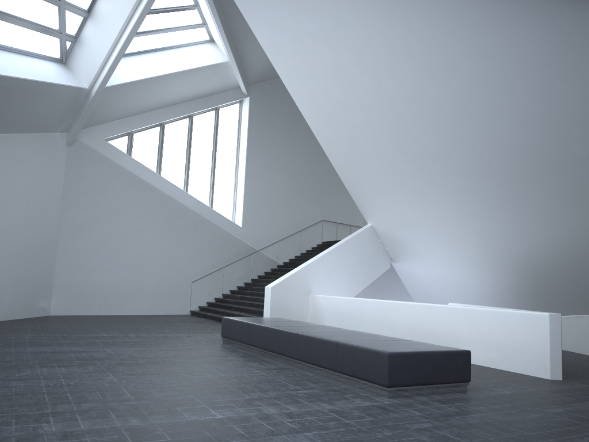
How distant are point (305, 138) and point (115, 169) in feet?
33.2

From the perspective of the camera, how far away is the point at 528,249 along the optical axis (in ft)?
40.5

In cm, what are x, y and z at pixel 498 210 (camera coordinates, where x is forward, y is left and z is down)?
(1201, -480, -25)

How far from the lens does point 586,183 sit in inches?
363

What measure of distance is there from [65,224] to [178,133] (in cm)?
606

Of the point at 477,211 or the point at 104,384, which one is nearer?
the point at 104,384

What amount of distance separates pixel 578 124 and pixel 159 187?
1471 cm

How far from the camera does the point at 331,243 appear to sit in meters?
24.2

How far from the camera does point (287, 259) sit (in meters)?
23.9

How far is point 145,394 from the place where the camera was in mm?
5982

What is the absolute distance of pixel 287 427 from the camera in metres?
4.88

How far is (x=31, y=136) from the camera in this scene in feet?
49.2

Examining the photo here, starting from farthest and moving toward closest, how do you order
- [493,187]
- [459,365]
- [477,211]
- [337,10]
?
[477,211]
[493,187]
[337,10]
[459,365]

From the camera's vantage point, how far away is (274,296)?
46.8ft

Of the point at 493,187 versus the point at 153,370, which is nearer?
the point at 153,370

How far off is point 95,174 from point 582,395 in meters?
15.6

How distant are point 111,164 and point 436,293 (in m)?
12.8

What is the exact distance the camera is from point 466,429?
5130 millimetres

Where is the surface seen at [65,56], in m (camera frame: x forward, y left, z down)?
(15.14, 6.80, -4.87)

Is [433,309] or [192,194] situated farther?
[192,194]

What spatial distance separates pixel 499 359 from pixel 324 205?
17023mm

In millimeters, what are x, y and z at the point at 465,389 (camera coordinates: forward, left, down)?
(7075, -2365, 2333)

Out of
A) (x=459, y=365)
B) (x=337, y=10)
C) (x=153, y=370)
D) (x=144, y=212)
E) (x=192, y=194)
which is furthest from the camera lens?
(x=192, y=194)
